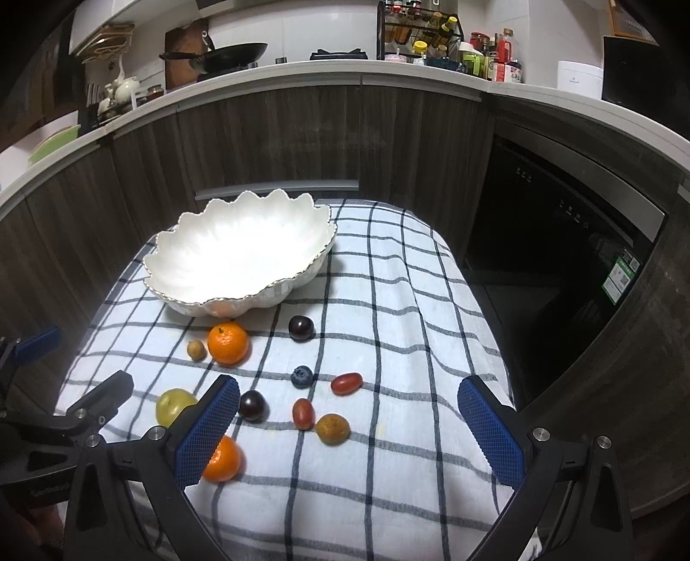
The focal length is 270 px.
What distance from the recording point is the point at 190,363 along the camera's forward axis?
0.260m

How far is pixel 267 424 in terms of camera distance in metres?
0.216

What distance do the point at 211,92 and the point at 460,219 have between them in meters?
0.918

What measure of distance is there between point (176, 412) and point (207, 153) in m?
0.822

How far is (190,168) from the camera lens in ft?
2.318

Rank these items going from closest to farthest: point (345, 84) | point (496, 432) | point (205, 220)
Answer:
point (496, 432) → point (205, 220) → point (345, 84)

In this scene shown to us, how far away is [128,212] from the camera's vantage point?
0.789m

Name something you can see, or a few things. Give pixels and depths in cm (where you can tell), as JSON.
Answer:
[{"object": "blueberry", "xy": [301, 376], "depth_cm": 24.2}, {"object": "bottle rack", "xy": [418, 32]}, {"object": "black dishwasher", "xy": [560, 241], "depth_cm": 39.8}, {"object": "empty white scalloped bowl", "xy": [237, 255], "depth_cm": 40.0}, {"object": "green apple", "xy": [172, 406], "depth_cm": 17.8}, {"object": "wok", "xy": [233, 54]}]

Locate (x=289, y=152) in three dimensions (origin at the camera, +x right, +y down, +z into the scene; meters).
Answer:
(-0.181, -0.440, 0.702)

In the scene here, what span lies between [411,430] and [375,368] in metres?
0.075

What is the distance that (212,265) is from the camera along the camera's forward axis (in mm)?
380

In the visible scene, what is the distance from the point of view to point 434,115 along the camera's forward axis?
23.69 inches

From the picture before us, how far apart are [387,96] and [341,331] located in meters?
0.666

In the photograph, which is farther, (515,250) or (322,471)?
(515,250)

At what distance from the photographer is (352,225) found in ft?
1.535

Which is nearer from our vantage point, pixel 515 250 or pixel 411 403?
pixel 411 403

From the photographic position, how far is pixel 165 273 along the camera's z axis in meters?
0.318

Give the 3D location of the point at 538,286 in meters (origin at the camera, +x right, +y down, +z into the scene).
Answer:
(0.427, -0.028, 0.492)
